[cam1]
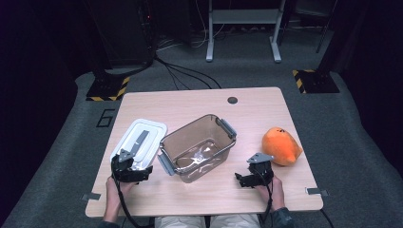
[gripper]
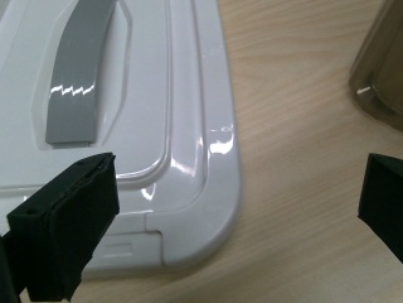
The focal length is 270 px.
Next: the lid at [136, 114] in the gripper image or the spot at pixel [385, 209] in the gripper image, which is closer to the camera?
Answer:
The spot at pixel [385, 209] in the gripper image.
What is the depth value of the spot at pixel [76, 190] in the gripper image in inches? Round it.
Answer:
Around 3 inches.
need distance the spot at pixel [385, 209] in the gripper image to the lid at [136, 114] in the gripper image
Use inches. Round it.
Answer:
Around 5 inches.
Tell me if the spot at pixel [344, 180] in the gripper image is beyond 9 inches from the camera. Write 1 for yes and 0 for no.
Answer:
0
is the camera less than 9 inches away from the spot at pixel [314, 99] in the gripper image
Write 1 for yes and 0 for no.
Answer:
1
